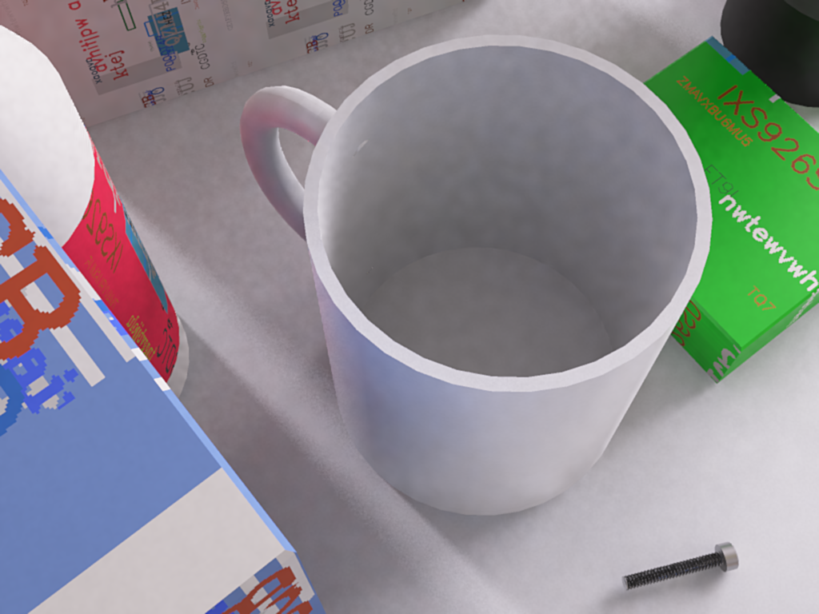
### distance from camera to the bolt at (673, 570)?
a: 29.3 centimeters b: 20.3 centimeters
a

### How far are the mug at (489, 257) and the bolt at (673, 570) from each other?
a: 15.1 centimeters b: 7.4 centimeters c: 5.1 centimeters d: 10.6 centimeters
d

### What's the depth of the spot at (598, 349) in this frame?
a: 53.3 centimeters b: 32.0 centimeters
b

### depth from camera for the mug at (489, 257)
a: 62.1 centimeters b: 116.2 centimeters c: 33.2 centimeters
c

### If I'm looking through this camera, how far away is the spot at (389, 202)?
a: 248.0 centimeters b: 28.9 centimeters c: 121.1 centimeters d: 59.1 centimeters
b

